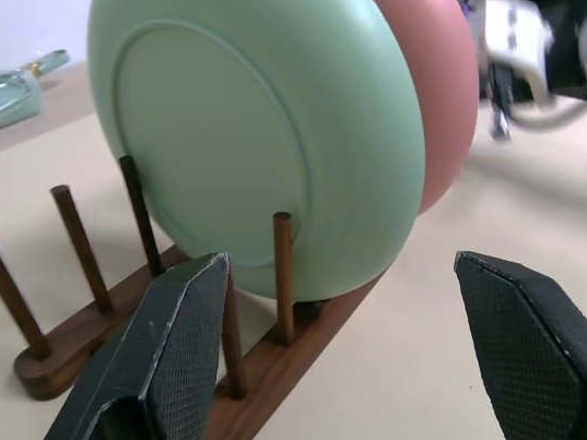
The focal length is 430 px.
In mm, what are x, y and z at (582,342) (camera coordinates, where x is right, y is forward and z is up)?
(43, 63, -18)

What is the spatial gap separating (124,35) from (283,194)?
9.9 centimetres

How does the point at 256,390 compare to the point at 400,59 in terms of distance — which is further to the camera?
the point at 256,390

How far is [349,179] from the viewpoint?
16.7 cm

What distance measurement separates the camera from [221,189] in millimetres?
210

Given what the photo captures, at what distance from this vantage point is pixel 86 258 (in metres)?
0.226

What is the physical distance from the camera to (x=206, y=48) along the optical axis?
16.7 cm

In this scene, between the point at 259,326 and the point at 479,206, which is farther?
the point at 479,206

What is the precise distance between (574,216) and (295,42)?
0.295 m

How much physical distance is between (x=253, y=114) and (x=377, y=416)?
149mm

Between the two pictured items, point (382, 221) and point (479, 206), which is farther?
point (479, 206)

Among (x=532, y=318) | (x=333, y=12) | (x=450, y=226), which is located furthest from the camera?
(x=450, y=226)

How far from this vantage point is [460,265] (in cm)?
10.2

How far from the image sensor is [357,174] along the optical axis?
0.164m

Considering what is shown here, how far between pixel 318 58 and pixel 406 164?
5.0 centimetres

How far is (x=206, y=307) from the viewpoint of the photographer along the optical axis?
0.086 metres

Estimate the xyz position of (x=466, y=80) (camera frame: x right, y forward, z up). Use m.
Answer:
(0.081, 0.203, 0.065)

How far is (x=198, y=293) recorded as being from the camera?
83 mm

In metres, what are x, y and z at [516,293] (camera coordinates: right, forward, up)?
(0.039, 0.074, -0.013)

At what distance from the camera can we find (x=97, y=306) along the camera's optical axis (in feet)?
0.803

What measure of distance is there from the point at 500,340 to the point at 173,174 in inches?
7.25

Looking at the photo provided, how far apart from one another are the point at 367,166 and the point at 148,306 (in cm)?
10.9

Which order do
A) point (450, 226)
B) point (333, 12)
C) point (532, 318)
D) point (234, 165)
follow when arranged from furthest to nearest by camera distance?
point (450, 226), point (234, 165), point (333, 12), point (532, 318)
